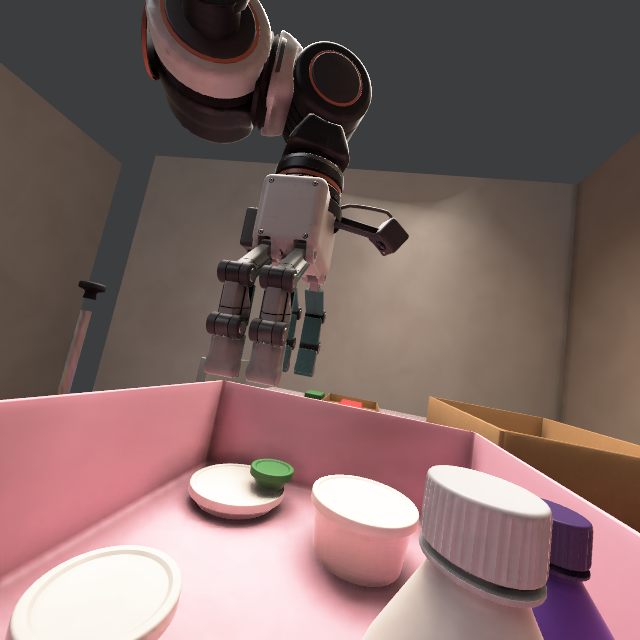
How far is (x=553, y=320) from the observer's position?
1.807 m

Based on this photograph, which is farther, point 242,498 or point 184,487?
point 184,487

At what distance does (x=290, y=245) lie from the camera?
0.226 metres

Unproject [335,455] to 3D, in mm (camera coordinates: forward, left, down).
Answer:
(431, -22, 195)

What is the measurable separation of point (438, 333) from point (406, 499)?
1.707m

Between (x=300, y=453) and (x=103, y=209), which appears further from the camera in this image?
(x=103, y=209)

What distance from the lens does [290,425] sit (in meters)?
0.448

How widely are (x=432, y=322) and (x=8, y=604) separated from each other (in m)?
1.954

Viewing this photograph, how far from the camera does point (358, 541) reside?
25.9 centimetres

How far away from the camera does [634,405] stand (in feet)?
4.176

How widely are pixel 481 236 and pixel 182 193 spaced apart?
7.209 feet

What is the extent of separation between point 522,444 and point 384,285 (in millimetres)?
1576

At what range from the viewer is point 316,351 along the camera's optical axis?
1.044 feet

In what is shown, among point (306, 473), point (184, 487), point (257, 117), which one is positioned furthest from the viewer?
point (306, 473)

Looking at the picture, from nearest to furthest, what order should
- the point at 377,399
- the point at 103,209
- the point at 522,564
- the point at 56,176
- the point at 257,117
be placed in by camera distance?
the point at 522,564 < the point at 257,117 < the point at 377,399 < the point at 56,176 < the point at 103,209

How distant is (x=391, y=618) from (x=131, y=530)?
299 mm

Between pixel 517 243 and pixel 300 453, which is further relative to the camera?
pixel 517 243

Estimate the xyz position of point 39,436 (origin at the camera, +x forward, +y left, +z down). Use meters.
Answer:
(0.214, 0.200, 0.083)

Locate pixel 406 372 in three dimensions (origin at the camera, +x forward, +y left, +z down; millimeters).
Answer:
(1886, -544, 330)

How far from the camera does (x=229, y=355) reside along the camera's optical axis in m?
0.185

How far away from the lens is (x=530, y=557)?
6.8 centimetres

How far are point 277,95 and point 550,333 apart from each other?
2120 mm

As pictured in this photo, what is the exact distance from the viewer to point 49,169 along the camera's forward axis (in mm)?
2098
